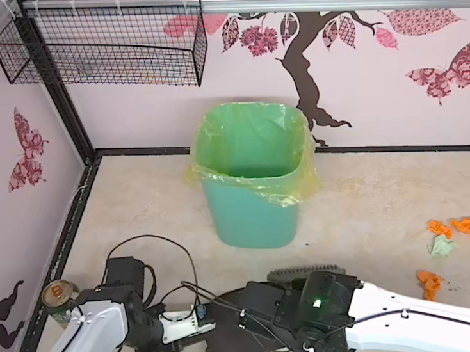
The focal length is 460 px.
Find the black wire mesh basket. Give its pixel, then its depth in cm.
(64, 33), 95.4 cm
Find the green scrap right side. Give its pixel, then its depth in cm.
(442, 246), 103.2 cm
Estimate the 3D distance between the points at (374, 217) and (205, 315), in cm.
49.9
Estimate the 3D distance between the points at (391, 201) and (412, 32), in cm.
39.3
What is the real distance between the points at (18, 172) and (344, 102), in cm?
76.2
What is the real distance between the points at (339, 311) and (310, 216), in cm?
60.8
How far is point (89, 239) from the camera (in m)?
1.071
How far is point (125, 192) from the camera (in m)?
1.146
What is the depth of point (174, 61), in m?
0.858
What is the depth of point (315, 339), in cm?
50.1
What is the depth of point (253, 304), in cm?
56.1
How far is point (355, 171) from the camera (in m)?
1.197
